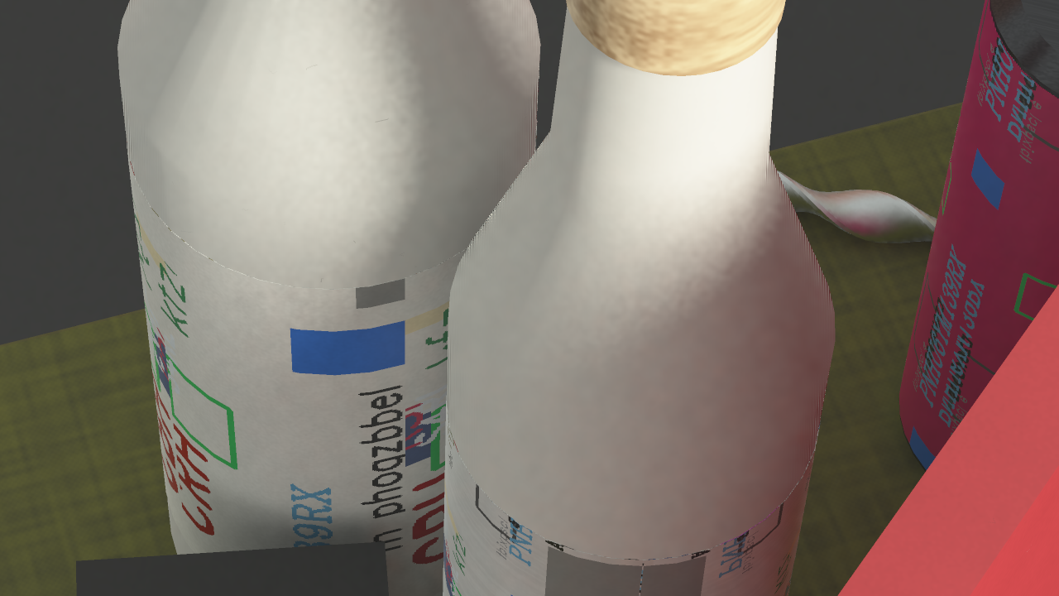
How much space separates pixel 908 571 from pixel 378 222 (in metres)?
0.155

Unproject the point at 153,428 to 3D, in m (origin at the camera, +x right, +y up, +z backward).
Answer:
(-0.076, -0.026, -0.649)

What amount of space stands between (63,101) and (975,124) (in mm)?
1226

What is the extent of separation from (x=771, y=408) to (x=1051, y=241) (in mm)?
104

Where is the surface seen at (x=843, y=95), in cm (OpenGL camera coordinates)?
(17.2, 11.1, -176.5)

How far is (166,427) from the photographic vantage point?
0.591 m

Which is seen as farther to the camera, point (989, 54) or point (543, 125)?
point (543, 125)

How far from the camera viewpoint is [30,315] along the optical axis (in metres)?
1.663

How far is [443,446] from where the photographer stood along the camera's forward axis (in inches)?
22.48

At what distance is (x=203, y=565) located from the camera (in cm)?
56.8

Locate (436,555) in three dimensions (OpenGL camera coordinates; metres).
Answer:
(-0.017, -0.048, -0.600)

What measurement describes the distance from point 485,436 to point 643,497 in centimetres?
2.7

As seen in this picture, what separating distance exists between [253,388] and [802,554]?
0.138m

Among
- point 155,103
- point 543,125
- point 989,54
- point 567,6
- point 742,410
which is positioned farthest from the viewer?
point 543,125

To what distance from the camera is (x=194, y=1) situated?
502 mm

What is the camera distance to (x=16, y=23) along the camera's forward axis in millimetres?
1777

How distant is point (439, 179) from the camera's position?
50.9cm

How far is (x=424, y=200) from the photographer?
510mm

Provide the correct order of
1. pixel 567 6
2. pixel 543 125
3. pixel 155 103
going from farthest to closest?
pixel 543 125, pixel 155 103, pixel 567 6

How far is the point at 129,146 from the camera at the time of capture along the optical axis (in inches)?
20.95

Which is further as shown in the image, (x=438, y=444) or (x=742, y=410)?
(x=438, y=444)

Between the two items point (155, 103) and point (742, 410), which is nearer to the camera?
point (742, 410)
